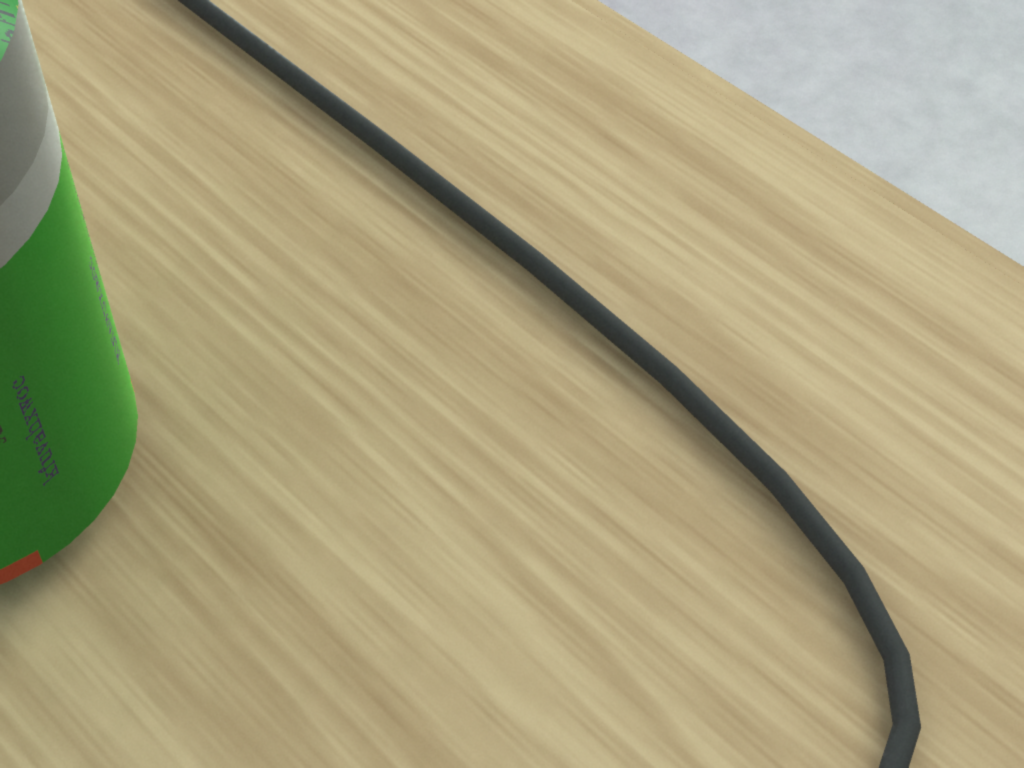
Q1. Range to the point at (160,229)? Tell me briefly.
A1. Roughly 305 millimetres from the viewpoint.

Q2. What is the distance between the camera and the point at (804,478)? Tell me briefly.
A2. Around 267 millimetres.

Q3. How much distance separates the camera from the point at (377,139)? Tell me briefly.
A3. Approximately 315 millimetres.

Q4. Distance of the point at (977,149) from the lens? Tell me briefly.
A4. Depth: 2604 millimetres.

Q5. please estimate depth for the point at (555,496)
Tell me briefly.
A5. Somewhere near 266 millimetres.

